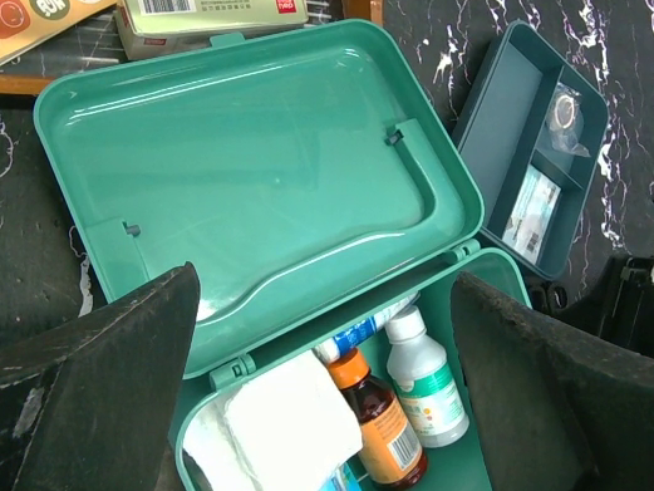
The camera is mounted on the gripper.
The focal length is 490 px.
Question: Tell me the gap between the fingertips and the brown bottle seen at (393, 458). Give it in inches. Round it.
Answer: 9 in.

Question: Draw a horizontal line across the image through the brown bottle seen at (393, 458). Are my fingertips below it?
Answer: No.

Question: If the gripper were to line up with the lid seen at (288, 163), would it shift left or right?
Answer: Left.

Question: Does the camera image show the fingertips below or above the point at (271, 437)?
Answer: Above.

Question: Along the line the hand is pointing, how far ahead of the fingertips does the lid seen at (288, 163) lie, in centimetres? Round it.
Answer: 13 cm.

